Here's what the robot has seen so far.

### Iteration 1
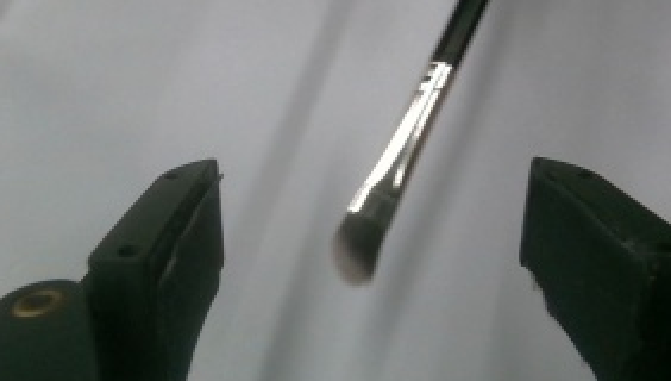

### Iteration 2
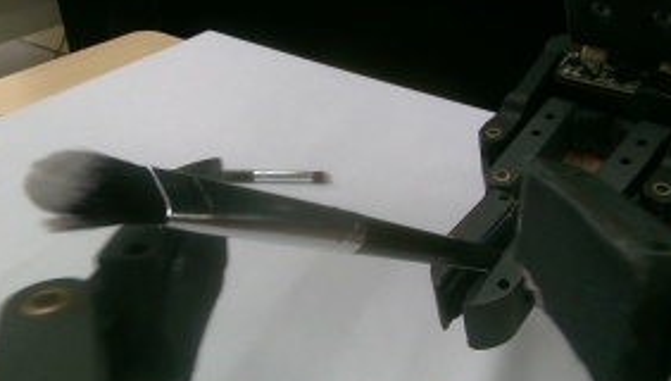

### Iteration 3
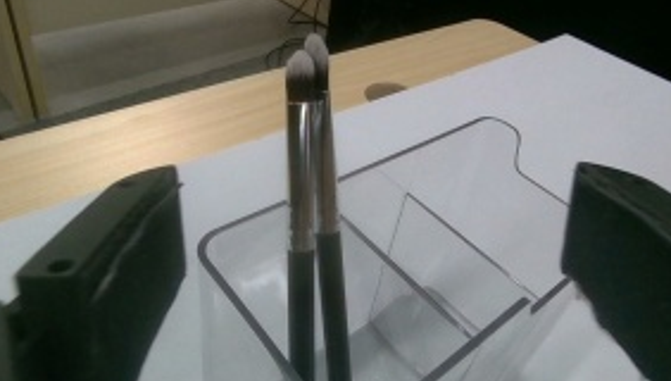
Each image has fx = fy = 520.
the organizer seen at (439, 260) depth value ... 18.4 cm
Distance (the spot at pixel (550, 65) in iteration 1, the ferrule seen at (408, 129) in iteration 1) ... 10.8 cm
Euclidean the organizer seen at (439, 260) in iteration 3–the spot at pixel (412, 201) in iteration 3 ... 2.3 cm
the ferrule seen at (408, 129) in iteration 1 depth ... 12.0 cm
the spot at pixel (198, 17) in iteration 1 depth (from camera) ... 19.6 cm
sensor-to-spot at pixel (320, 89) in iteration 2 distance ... 47.7 cm
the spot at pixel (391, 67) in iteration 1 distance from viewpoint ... 19.4 cm
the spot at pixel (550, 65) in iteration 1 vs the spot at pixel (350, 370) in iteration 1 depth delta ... 3.7 cm
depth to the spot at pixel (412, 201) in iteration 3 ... 18.4 cm
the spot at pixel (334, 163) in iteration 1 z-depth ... 18.1 cm
